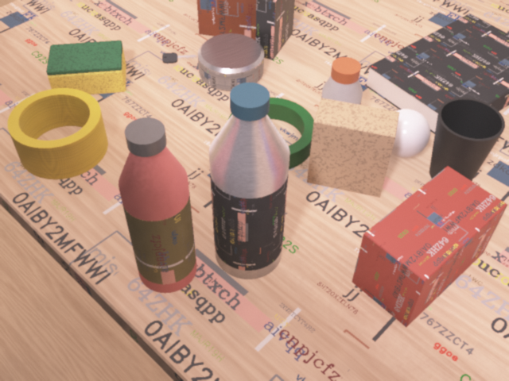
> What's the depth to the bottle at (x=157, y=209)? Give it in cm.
46.9
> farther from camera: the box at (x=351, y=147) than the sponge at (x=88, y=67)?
no
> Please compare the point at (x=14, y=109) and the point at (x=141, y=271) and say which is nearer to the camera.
point at (x=141, y=271)
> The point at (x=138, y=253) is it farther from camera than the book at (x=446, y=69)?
no
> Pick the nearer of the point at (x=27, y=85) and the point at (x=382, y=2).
point at (x=27, y=85)
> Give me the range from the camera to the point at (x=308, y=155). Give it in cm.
68.1
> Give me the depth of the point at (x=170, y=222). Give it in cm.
48.6
